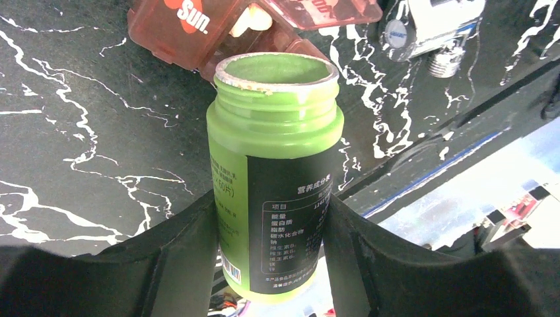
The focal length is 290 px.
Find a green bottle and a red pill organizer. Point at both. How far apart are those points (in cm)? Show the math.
Green bottle: pixel (275, 117), depth ≈ 8.4 cm
Red pill organizer: pixel (181, 28), depth ≈ 10.3 cm
Gap in the image plane ≈ 4.9 cm
Depth gap = 10.3 - 8.4 = 1.9 cm
Distance = √(gap in the image plane² + depth gap²) = √(4.9² + 1.9²) = 5.3 cm
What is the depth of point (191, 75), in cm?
14.2
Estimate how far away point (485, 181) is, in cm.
47.9
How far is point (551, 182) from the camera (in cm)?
69.5
